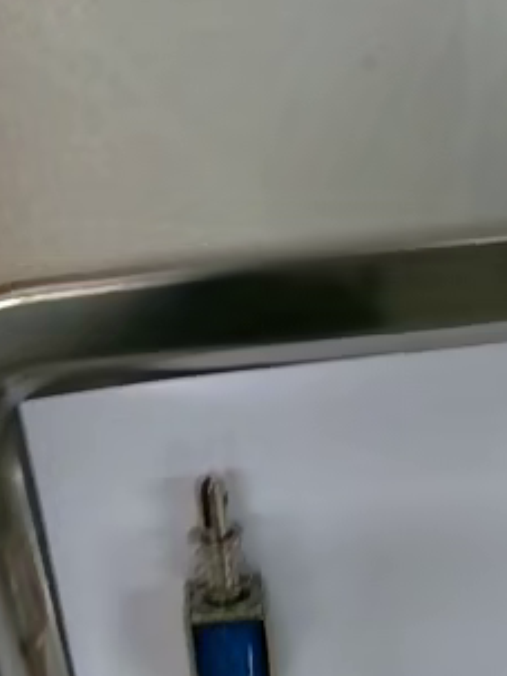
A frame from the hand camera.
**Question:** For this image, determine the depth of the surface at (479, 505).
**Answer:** 16.0 centimetres

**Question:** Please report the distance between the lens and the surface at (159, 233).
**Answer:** 14.2 centimetres

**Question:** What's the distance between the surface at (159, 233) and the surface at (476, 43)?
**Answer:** 5.6 centimetres

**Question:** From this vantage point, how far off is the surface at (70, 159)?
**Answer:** 13.8 centimetres

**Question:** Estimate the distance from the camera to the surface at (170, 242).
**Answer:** 14.3 centimetres

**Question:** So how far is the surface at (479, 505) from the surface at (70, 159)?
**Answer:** 9.3 centimetres

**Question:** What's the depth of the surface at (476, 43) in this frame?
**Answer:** 14.0 centimetres

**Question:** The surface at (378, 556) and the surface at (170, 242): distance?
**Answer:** 6.9 centimetres

